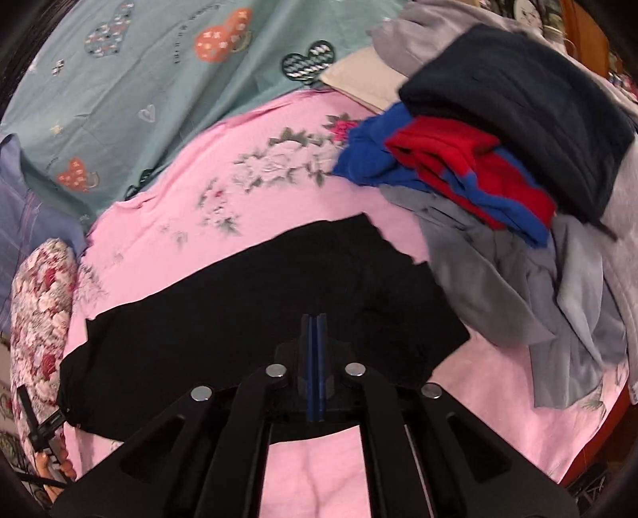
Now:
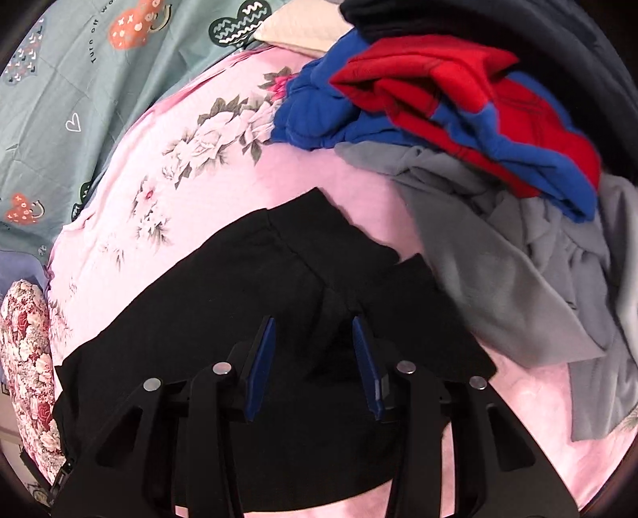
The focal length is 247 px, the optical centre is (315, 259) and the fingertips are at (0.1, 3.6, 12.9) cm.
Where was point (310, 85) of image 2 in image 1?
[367, 138]
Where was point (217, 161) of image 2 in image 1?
[287, 180]
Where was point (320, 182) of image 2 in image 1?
[366, 209]
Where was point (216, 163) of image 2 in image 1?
[286, 181]
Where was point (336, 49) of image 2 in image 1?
[390, 115]
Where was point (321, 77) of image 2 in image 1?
[377, 136]
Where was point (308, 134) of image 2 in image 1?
[362, 175]
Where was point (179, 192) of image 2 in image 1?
[250, 197]
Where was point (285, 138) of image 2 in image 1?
[345, 174]
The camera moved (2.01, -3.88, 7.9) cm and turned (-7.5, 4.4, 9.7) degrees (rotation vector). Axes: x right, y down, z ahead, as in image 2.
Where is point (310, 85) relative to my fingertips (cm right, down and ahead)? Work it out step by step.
Same point in image 1: (367, 138)
Lens distortion: too large to triangulate
Depth by eye ≈ 18.6 cm
Right of the camera ≈ -0.5 cm
Down from the camera ≈ -16.1 cm
Offset = (right, down, depth) − fingertips = (-0.5, -16.1, 18.6) − (0.1, 3.6, 12.9) = (-0.6, -19.7, 5.7) cm
Is that point where the fingertips would close? no
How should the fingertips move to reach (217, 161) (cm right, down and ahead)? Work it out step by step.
Same point in image 1: (287, 180)
Lens distortion: too large to triangulate
Depth by eye ≈ 25.3 cm
Right of the camera ≈ -11.3 cm
Down from the camera ≈ -11.3 cm
Offset = (right, down, depth) − fingertips = (-11.3, -11.3, 25.3) − (0.1, 3.6, 12.9) = (-11.4, -14.9, 12.4) cm
Is that point where the fingertips would close? no
